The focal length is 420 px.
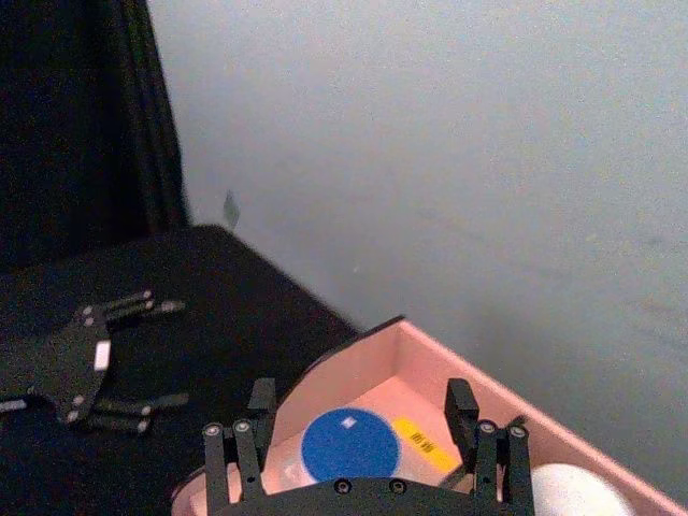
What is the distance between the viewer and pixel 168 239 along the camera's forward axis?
0.752 m

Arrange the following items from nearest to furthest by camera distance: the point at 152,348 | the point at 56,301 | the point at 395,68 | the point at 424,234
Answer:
1. the point at 395,68
2. the point at 424,234
3. the point at 152,348
4. the point at 56,301

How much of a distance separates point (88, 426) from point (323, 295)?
354 millimetres

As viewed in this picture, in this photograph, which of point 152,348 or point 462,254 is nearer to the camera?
point 462,254

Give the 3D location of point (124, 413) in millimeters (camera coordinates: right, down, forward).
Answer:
(-140, 100, 272)

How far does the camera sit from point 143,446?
0.381m

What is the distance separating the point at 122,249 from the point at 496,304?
62.1 centimetres

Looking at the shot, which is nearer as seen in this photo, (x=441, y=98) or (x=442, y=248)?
(x=441, y=98)

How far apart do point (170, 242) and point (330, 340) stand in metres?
0.384

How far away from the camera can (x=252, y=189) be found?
661 mm

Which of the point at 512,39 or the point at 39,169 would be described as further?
the point at 39,169

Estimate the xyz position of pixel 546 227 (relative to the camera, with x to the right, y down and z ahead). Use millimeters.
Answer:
(147, -22, 302)

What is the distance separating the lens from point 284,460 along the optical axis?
27.5cm

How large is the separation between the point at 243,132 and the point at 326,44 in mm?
239

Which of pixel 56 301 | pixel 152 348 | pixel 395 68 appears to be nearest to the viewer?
pixel 395 68

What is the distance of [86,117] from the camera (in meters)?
0.754

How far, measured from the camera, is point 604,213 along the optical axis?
268 mm

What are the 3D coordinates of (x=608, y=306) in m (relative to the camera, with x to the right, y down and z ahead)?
(0.181, 0.033, 0.284)

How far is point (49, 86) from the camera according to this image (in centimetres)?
70.5

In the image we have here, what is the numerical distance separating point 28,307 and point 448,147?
58.4 cm

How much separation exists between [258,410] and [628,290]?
25.1 cm

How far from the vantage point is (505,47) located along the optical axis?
284mm

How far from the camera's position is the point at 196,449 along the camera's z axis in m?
0.378
